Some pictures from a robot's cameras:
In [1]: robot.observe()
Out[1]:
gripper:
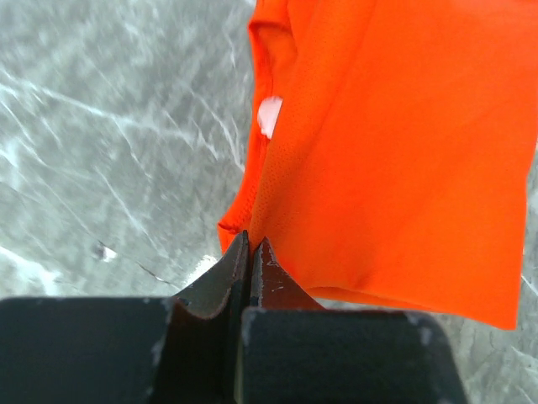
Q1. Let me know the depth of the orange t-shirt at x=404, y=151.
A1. approximately 0.213 m

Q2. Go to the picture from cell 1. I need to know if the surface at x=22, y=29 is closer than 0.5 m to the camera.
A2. yes

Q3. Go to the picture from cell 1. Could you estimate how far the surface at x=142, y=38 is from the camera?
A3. approximately 0.230 m

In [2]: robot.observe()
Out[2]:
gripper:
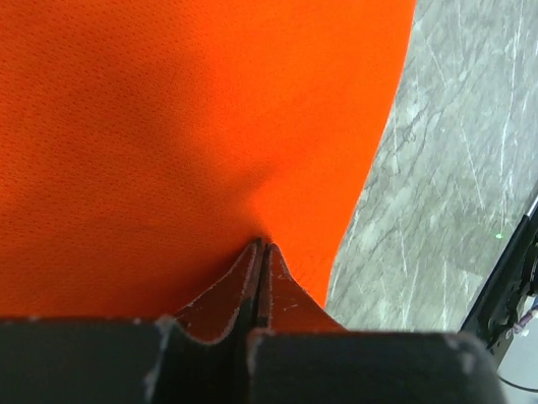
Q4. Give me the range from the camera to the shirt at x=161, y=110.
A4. approximately 0.109 m

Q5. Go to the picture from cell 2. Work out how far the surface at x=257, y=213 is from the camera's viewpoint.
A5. approximately 0.142 m

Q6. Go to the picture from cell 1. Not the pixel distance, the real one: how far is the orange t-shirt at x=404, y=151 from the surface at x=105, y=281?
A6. approximately 0.212 m

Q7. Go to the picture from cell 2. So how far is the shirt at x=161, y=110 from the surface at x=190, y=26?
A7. approximately 0.024 m

